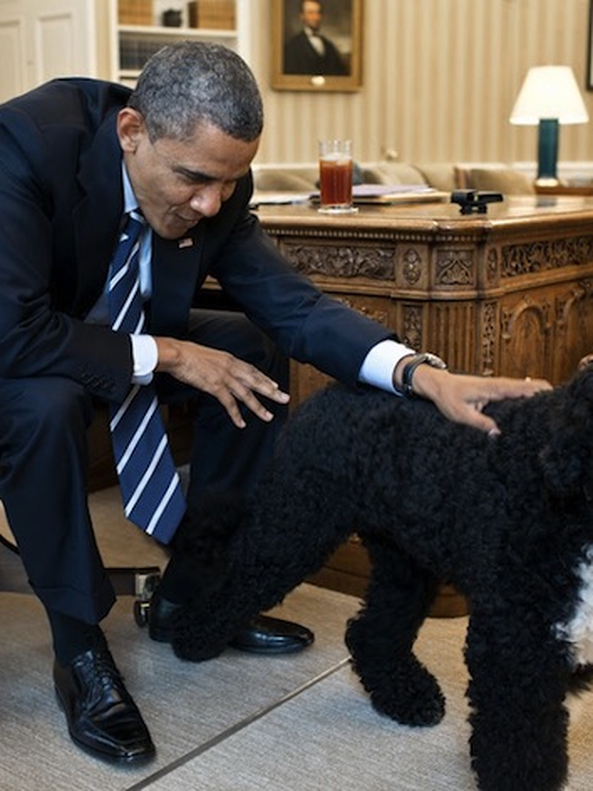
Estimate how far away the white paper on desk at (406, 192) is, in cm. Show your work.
Opposite edges: (352, 194), (449, 194)
Real span ≈ 27.1 cm
Apparent span = 449 − 352 = 97 px
Focal length ≈ 1120 px
Distance = focal length × real span / apparent span = 1120 × 27.1 / 97 = 312.9 cm
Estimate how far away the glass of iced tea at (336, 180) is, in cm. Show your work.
Opposite edges: (335, 140), (336, 213)
Real span ≈ 18.2 cm
Apparent span = √((336 − 335)² + (213 − 140)²) = 73 px
Distance = focal length × real span / apparent span = 1120 × 18.2 / 73 = 279.2 cm
